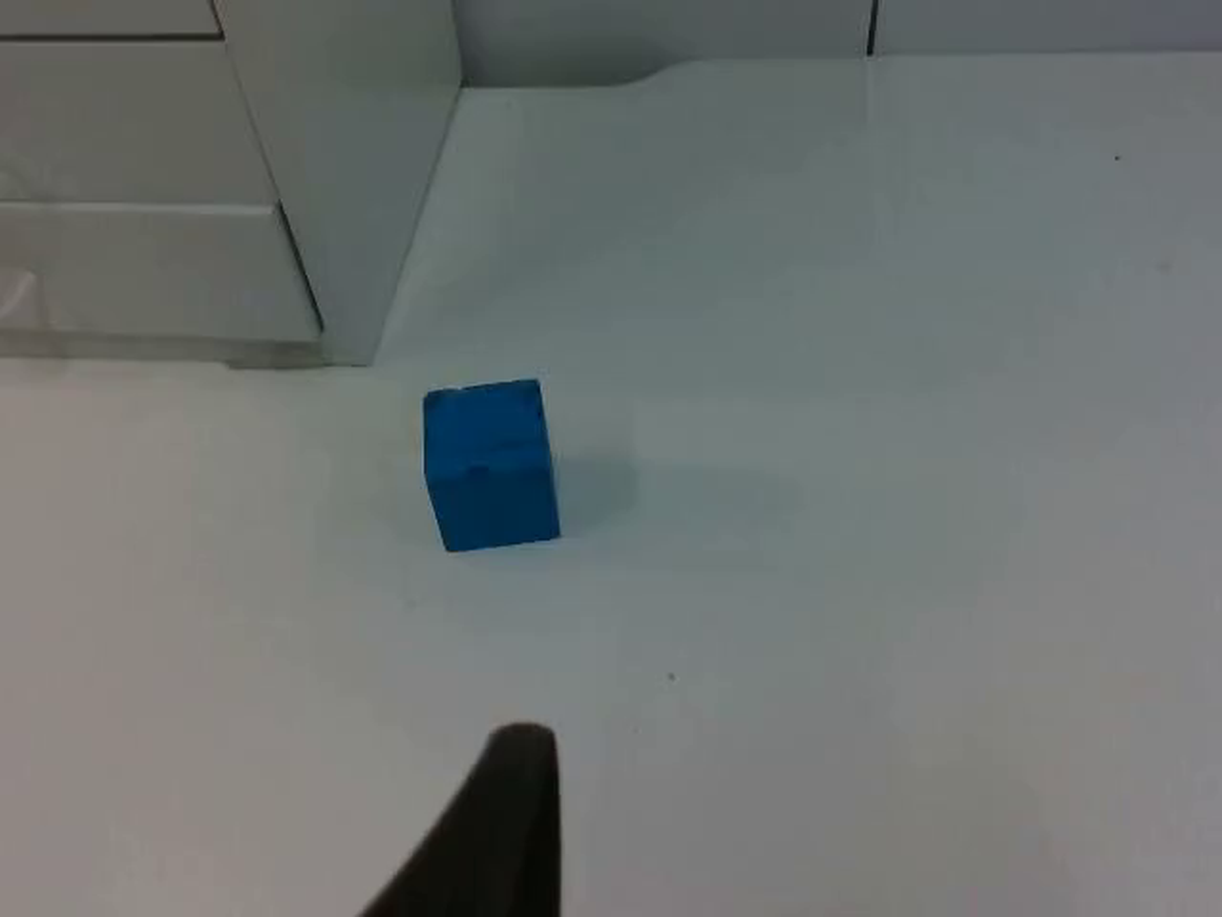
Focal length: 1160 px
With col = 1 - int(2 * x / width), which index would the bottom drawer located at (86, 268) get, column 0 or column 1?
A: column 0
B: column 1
B: column 1
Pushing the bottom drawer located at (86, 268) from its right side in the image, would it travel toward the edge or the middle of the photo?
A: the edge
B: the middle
A: the edge
